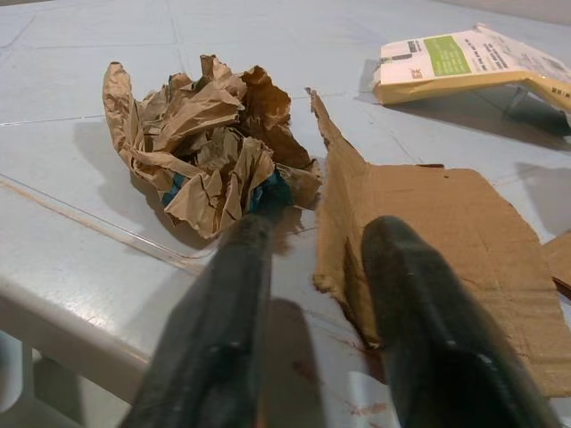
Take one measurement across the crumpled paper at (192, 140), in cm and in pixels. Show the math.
Actual span ≈ 6.8 cm
Edge pixels: (123, 161), (290, 113)
Apparent span = √((290 − 123)² + (161 − 113)²) = 174 px
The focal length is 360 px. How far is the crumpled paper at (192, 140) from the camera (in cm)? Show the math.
Distance = focal length × actual span ÷ apparent span = 360 × 6.8 ÷ 174 = 14.1 cm
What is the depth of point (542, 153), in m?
0.22
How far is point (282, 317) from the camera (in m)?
0.11
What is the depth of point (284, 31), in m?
0.36
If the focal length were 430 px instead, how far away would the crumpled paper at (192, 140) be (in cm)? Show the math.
Distance = focal length × actual span ÷ apparent span = 430 × 6.8 ÷ 174 = 16.8 cm
